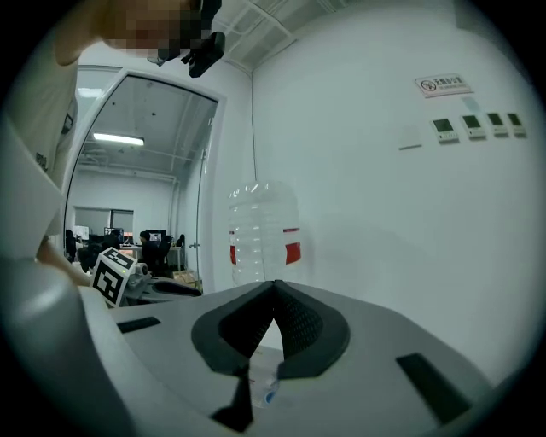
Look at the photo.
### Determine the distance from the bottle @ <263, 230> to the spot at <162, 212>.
approximately 431 cm

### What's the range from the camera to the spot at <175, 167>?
approximately 320 cm

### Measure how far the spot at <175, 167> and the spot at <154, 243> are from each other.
approximately 228 cm

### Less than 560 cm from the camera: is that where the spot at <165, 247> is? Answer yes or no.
yes

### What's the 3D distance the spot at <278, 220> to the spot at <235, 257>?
approximately 16 cm

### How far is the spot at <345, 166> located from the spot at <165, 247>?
approximately 359 cm

